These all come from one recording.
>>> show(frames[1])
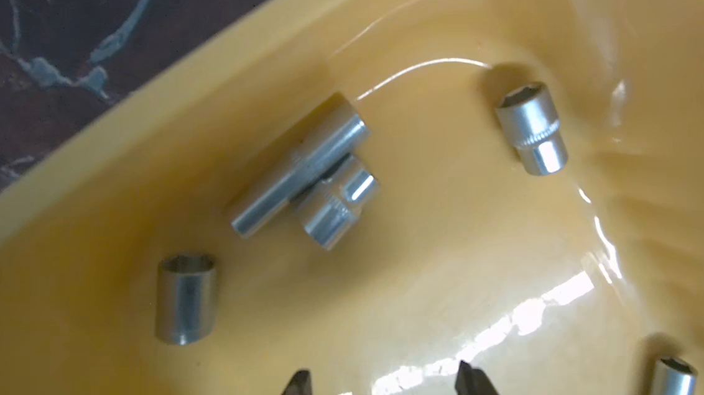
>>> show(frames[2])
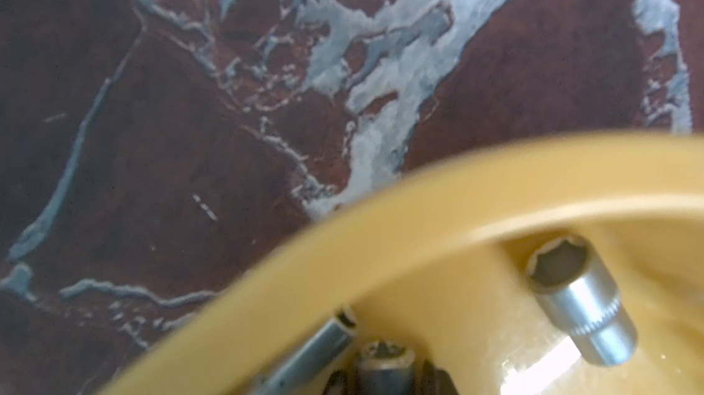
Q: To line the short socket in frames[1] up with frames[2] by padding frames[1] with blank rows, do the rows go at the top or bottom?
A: top
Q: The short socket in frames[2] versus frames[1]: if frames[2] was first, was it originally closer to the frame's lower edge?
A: yes
